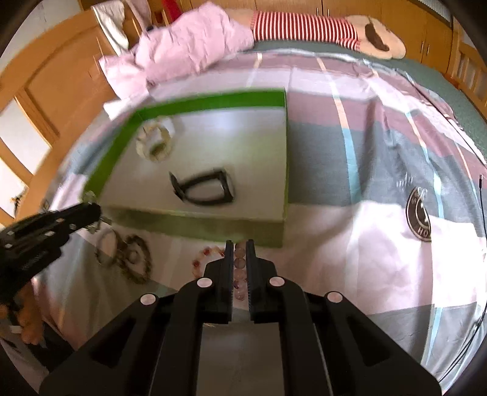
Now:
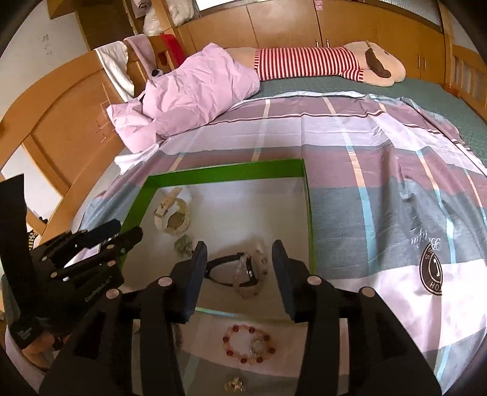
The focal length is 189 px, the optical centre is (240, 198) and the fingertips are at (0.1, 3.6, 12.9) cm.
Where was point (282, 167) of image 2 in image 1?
[264, 98]
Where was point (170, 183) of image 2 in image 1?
[155, 115]
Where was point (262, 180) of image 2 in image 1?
[245, 111]
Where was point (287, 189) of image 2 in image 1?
[268, 119]
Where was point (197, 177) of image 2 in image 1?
[182, 107]
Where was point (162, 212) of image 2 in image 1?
[145, 137]
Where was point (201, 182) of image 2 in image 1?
[185, 112]
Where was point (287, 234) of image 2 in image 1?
[266, 156]
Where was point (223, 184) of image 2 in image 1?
[207, 115]
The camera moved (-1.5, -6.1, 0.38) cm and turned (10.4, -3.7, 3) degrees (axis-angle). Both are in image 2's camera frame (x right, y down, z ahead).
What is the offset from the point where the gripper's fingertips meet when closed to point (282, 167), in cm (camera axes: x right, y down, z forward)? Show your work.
In image 1: (264, 98)
Lens distortion: too large to triangulate
Depth by eye ≈ 26.4 cm
Right of the camera ≈ 6.0 cm
Down from the camera ≈ -4.4 cm
Offset = (right, down, depth) − fingertips = (6.0, -4.4, 26.4) − (0.1, 3.6, 12.9) = (5.9, -8.0, 13.5) cm
Is that point where the fingertips would close? no
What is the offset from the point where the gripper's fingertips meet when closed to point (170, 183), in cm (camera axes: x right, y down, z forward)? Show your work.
In image 1: (155, 115)
Lens distortion: too large to triangulate
Depth by eye ≈ 32.8 cm
Right of the camera ≈ -12.7 cm
Down from the camera ≈ -2.7 cm
Offset = (right, down, depth) − fingertips = (-12.7, -2.7, 32.8) − (0.1, 3.6, 12.9) = (-12.8, -6.3, 19.9) cm
Is that point where the fingertips would close? no
